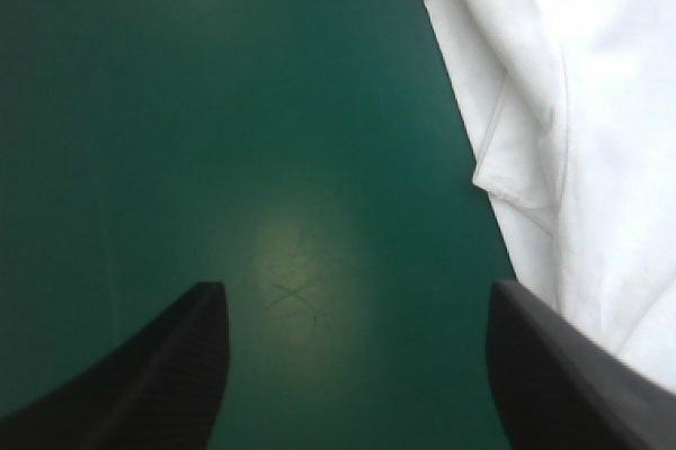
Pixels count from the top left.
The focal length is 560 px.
L/R of the T-shirt near (579, 39) w.r.t. gripper = right
Wrist camera up/down from the tool axis toward the T-shirt near (579, 39) = up
tool tip to the T-shirt near (579, 39) along axis (mm) = 153
